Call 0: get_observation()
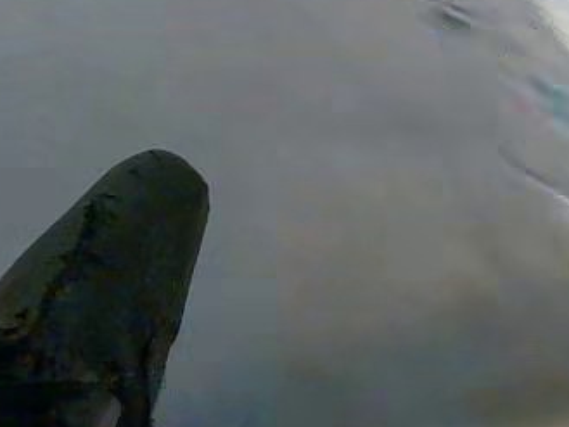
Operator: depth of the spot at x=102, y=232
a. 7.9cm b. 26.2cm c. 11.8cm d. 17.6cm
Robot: a. 7.9cm
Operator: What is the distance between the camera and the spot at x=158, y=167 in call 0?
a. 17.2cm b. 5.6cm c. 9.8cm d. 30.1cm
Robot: c. 9.8cm
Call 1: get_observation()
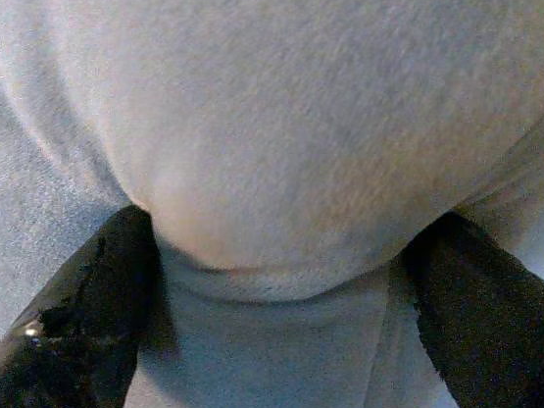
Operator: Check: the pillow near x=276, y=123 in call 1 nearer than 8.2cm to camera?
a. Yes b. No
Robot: a. Yes
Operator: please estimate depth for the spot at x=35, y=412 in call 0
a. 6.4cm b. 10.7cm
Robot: a. 6.4cm
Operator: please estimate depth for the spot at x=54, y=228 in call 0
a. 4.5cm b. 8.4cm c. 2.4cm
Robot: b. 8.4cm
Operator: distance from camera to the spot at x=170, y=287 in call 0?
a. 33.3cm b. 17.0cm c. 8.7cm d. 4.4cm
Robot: c. 8.7cm
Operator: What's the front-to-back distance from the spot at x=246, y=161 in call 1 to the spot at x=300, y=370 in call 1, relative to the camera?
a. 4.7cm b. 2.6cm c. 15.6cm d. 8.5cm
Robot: b. 2.6cm
